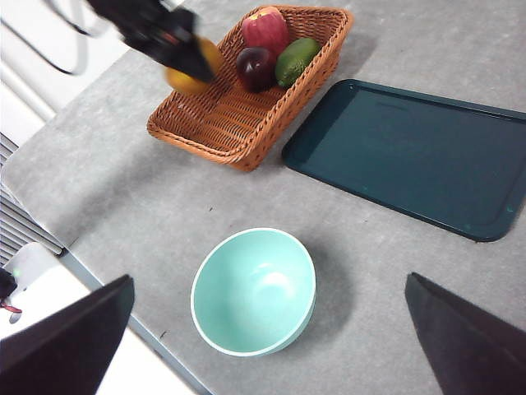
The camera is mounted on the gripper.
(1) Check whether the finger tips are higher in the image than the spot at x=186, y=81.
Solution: no
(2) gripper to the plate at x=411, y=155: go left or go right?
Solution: right
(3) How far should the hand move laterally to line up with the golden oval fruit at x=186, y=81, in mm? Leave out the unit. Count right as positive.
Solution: -103
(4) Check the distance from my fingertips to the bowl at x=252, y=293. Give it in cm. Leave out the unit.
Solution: 27.2
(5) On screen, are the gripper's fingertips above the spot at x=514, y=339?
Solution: yes
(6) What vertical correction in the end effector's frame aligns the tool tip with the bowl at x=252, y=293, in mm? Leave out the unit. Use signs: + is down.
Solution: 161
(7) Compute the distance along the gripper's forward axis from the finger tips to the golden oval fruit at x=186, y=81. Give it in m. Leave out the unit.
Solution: 0.379
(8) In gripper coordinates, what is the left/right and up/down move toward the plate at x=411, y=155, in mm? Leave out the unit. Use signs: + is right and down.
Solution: (159, 37)
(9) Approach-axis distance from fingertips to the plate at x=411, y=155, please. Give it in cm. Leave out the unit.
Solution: 30.3
